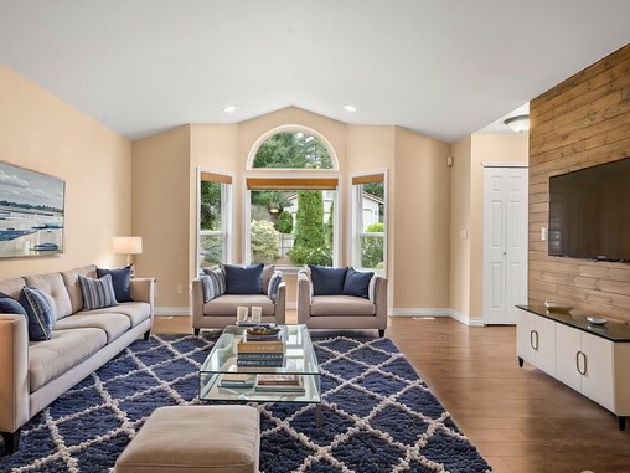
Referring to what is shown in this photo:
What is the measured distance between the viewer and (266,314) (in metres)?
5.08

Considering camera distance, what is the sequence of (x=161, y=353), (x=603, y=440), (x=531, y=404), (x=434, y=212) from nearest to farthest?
(x=603, y=440) < (x=531, y=404) < (x=161, y=353) < (x=434, y=212)

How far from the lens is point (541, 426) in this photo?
298cm

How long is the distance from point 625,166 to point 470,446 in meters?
2.26

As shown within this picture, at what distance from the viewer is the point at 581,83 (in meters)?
3.91

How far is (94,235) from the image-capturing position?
5309 millimetres

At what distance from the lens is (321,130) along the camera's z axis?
22.5 ft

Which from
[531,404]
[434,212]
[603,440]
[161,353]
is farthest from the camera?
[434,212]

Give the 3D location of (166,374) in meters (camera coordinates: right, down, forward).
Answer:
(-1.26, 1.17, 3.76)

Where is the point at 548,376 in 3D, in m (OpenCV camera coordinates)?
(2.05, 1.23, 4.05)

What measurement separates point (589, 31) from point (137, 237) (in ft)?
16.8

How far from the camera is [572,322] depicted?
3.51m

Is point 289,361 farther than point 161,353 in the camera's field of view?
No

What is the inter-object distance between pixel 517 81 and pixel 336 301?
2.90 meters

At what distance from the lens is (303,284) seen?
205 inches

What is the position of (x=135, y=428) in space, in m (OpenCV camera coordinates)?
(-1.11, 1.19, 2.72)

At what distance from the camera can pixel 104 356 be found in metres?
3.68

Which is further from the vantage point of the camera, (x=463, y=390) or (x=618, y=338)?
(x=463, y=390)

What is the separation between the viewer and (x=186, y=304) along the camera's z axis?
6.34 metres

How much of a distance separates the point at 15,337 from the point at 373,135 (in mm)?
5379

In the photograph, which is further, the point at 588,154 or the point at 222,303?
the point at 222,303

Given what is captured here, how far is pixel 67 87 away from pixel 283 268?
3.87 meters

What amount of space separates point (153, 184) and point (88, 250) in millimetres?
1556
